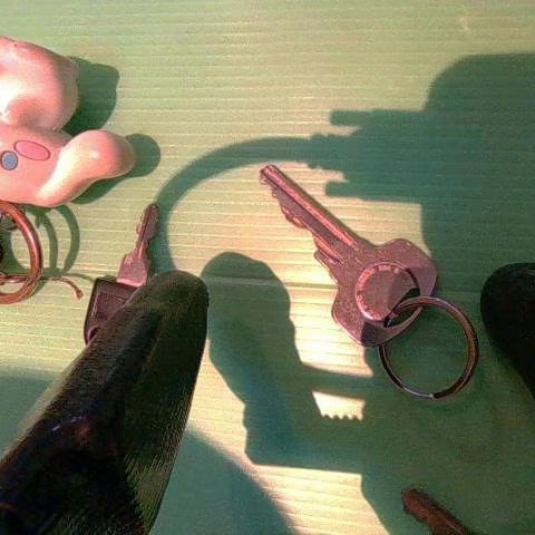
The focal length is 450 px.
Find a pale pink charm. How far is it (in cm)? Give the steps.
Position in the image: (20, 86)
Edge pixels: (49, 50), (49, 206)
Span in the image = 206 - 50 = 156 px
Physical span ≈ 3.9 cm
Distance from the camera = focal length × physical span / span in the image = 450 × 3.9 / 156 = 11.2 cm
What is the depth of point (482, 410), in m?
0.105
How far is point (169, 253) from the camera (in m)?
0.121
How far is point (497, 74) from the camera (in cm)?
10.9
